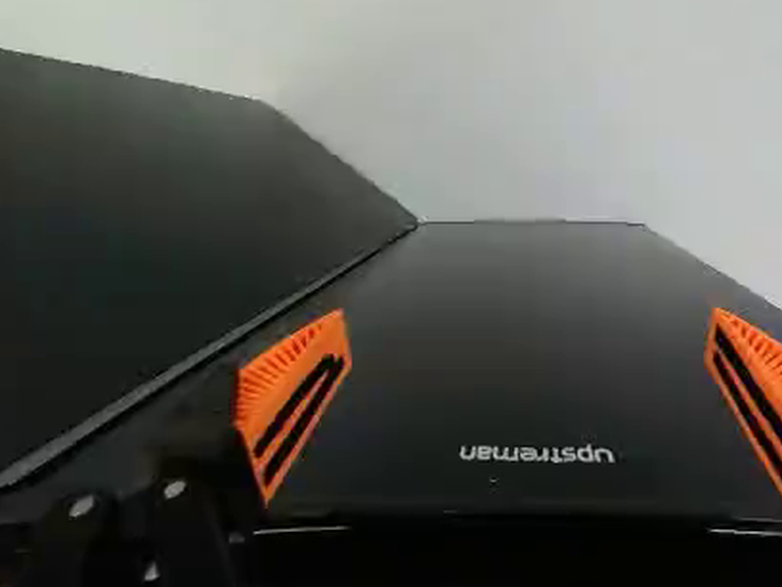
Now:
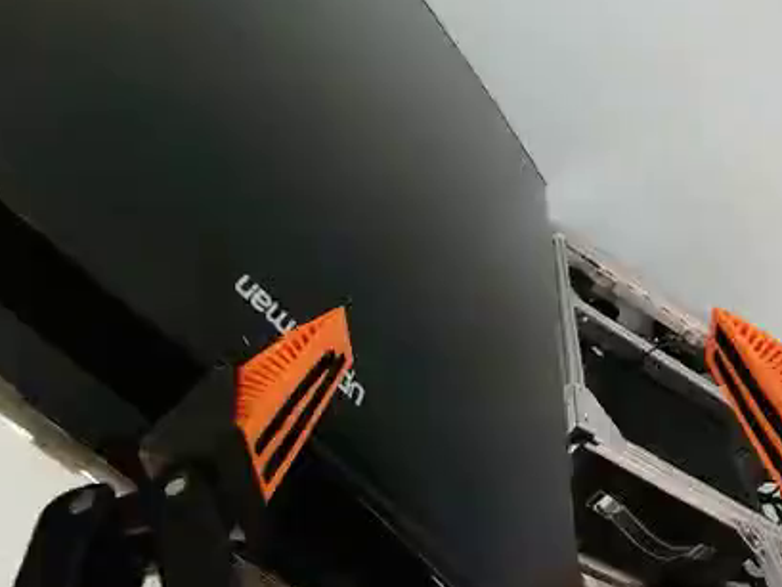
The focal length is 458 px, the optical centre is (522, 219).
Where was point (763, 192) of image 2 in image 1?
hidden
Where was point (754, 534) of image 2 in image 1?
out of view
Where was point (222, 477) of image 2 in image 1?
on the gripper
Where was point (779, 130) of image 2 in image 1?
hidden
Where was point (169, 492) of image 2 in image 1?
on the gripper
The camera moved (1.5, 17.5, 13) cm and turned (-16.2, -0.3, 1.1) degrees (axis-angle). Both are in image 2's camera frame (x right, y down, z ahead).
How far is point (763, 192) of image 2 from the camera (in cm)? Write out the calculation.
In image 1: hidden, so can't triangulate
Estimated depth ≈ 94.0 cm
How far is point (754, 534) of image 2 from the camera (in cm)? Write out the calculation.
In image 1: out of view, so can't triangulate
Estimated depth ≈ 54.1 cm
